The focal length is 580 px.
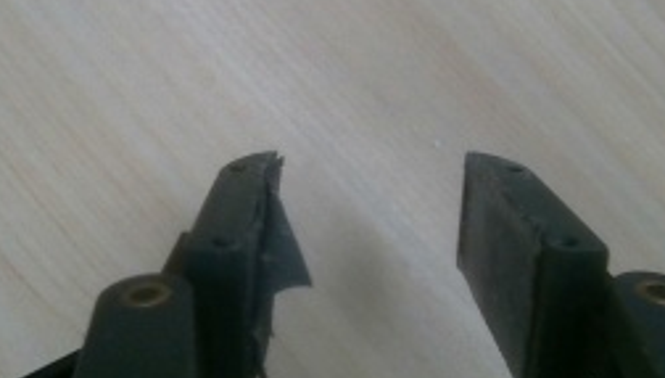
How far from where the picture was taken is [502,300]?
8.6 centimetres

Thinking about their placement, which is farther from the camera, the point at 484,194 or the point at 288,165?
the point at 288,165

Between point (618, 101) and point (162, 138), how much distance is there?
0.126 metres

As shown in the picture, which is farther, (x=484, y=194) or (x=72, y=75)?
(x=72, y=75)

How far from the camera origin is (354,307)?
0.462 feet

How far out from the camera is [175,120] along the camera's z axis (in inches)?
5.57

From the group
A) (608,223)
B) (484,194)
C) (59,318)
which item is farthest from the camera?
(608,223)

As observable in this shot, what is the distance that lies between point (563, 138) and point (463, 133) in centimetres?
2.9

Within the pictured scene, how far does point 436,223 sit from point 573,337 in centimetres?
7.4

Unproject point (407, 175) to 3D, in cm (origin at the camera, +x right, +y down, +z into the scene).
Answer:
(1.9, -0.4, 14.9)

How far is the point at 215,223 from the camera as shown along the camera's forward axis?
7.8 cm

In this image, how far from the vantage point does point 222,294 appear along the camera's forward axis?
0.072m

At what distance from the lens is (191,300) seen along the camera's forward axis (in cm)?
6.7

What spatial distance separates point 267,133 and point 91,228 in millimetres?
48

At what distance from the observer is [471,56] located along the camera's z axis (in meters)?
0.158

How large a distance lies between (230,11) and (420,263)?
8.2 cm

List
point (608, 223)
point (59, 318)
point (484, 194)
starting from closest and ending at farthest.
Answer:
point (484, 194)
point (59, 318)
point (608, 223)

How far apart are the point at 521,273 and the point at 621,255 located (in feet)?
0.302

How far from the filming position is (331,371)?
5.40 inches

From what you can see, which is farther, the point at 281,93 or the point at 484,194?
the point at 281,93

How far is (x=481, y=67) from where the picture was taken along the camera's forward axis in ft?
0.519

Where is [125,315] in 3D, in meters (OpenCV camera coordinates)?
(-0.023, 0.014, 0.064)

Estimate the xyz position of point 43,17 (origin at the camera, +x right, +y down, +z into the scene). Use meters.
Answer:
(-0.073, -0.043, 0.141)
